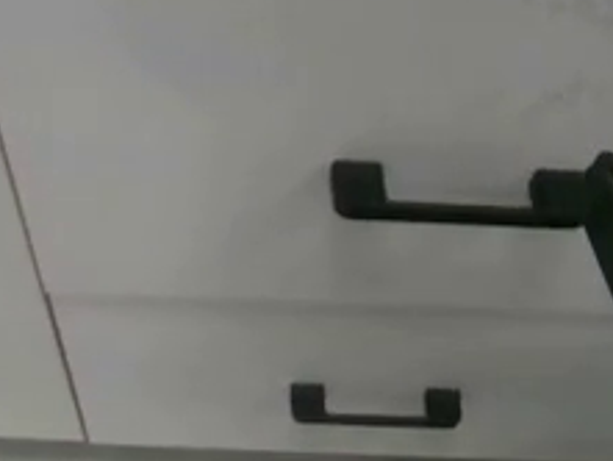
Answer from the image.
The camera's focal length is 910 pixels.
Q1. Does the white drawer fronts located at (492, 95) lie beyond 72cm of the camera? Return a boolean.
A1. false

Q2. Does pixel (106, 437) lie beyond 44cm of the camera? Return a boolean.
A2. true

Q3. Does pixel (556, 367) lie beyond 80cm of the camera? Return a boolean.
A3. false

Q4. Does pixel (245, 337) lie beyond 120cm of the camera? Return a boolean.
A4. false

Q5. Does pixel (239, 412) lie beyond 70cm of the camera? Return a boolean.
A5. false

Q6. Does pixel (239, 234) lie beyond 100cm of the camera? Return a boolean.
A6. false

